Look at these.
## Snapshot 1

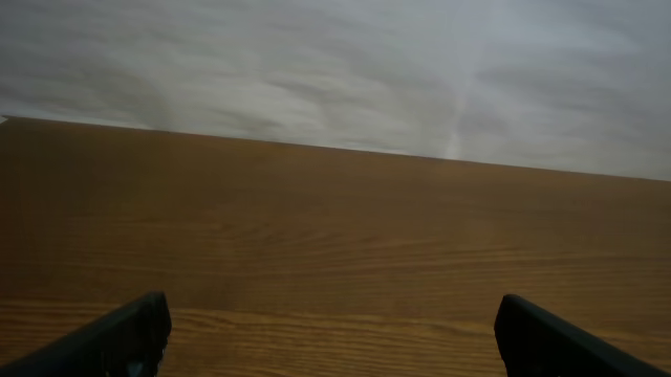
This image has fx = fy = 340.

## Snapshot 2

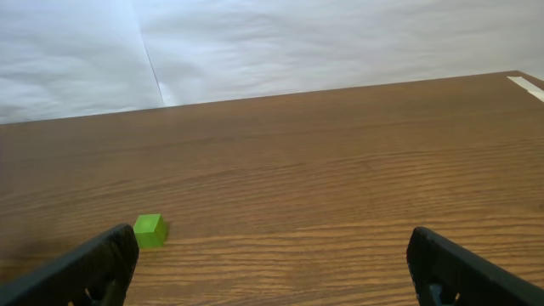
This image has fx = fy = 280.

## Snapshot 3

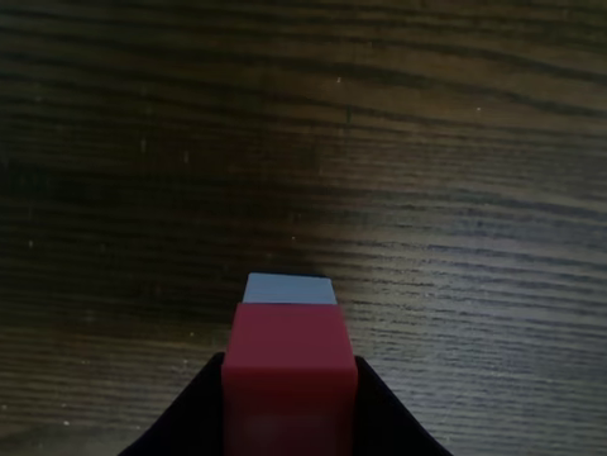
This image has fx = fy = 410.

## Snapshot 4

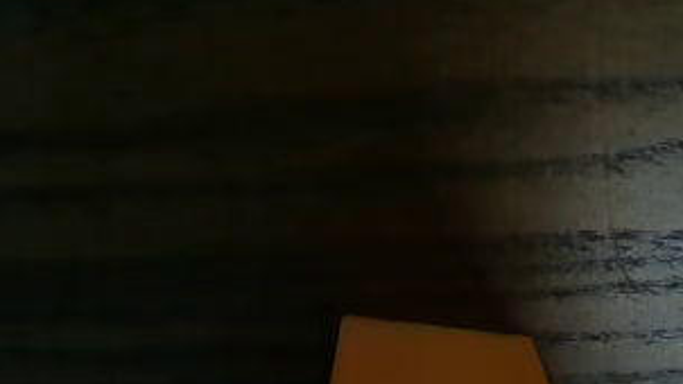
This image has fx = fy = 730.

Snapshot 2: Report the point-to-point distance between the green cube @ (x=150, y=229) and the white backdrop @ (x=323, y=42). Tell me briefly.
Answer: Straight line: 469 mm.
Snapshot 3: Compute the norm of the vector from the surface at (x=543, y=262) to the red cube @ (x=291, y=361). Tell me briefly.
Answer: Best guess: 95 mm.
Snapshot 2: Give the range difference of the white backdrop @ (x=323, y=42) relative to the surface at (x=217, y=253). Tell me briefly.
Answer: Roughly 267 mm farther from the camera.
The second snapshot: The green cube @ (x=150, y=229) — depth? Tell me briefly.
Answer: Looks like 296 mm.
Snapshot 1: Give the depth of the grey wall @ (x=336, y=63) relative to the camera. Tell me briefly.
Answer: I'd say 568 mm.
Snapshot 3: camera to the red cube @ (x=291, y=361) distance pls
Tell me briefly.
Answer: I'd say 82 mm.
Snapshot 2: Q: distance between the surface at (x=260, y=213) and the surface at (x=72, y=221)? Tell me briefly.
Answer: 245 mm or so.
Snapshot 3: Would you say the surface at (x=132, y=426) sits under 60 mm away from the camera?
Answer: no
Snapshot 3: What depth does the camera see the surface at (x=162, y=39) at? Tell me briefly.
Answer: 113 mm from the camera.
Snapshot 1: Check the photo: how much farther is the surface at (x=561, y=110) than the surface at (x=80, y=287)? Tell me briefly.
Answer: By about 311 mm.
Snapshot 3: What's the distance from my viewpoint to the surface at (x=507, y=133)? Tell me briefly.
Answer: Close to 124 mm.
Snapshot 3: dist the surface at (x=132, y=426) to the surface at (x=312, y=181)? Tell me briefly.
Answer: Estimated: 106 mm.
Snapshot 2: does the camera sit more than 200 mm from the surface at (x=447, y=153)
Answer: yes
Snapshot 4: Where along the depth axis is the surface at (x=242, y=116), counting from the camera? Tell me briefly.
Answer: Depth: 89 mm.
